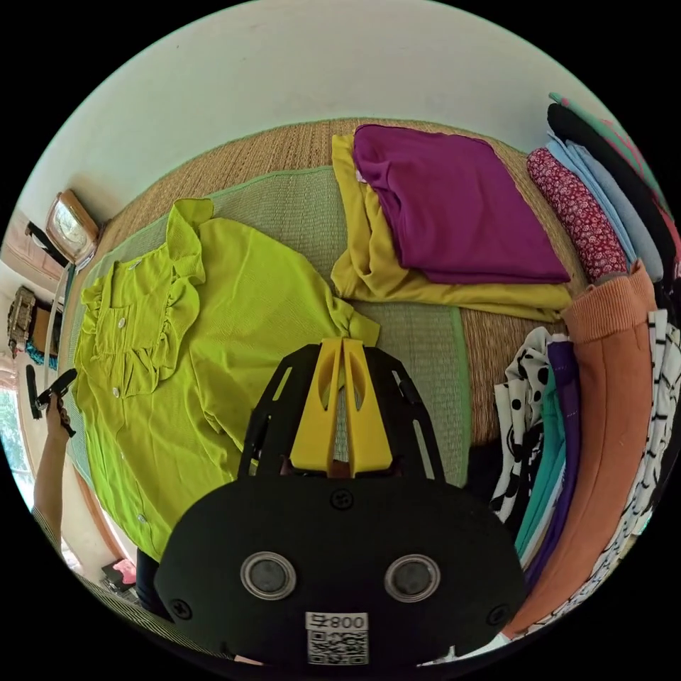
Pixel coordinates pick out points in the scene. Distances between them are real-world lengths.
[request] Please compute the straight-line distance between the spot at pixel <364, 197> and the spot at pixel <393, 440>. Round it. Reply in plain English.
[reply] Looks like 27 centimeters.
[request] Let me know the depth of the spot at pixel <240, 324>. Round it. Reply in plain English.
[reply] Looks like 21 centimeters.
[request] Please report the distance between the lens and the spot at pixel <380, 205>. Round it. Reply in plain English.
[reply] It's roughly 19 centimeters from the lens.
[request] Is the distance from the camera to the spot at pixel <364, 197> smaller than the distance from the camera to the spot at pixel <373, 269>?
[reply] No
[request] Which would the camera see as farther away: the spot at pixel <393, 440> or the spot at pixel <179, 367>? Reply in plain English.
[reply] The spot at pixel <179, 367> lies farther out.
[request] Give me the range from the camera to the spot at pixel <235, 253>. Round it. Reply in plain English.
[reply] Close to 22 centimeters.
